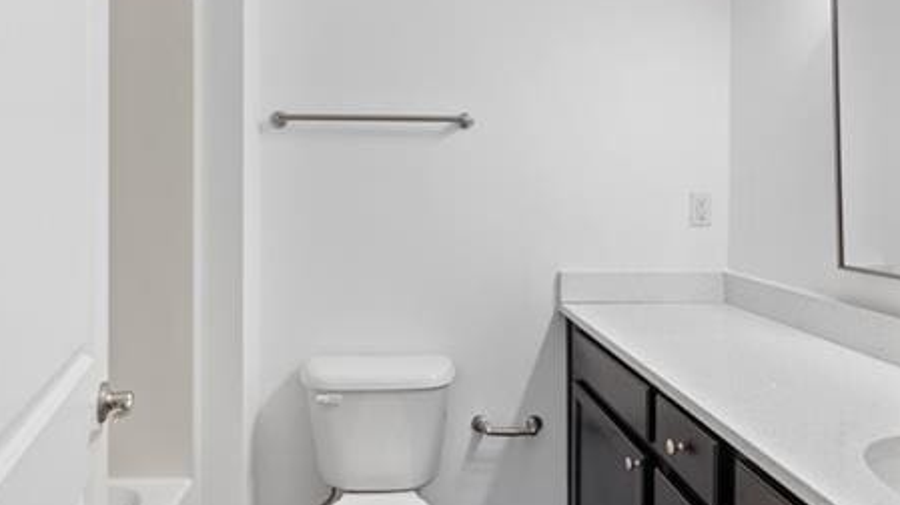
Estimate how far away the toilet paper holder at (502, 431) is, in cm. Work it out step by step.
Edge pixels: (470, 427), (543, 427)
Physical size ≈ 23.0 cm
Size in pixels = 543 − 470 = 73 px
Focal length ≈ 790 px
Depth = focal length × physical size ÷ size in pixels = 790 × 23.0 ÷ 73 = 248.9 cm
